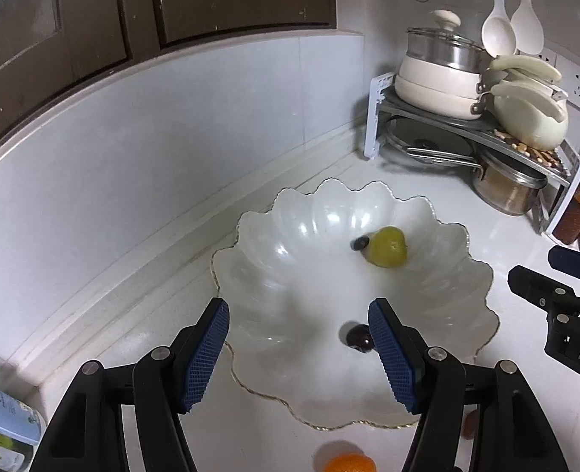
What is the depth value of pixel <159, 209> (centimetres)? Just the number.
28.6
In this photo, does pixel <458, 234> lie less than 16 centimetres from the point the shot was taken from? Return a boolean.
false
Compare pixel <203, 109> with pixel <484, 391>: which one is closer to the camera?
pixel <484, 391>
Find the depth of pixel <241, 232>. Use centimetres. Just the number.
27.7
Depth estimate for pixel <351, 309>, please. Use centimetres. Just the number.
26.9
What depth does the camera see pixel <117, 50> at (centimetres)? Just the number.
19.3
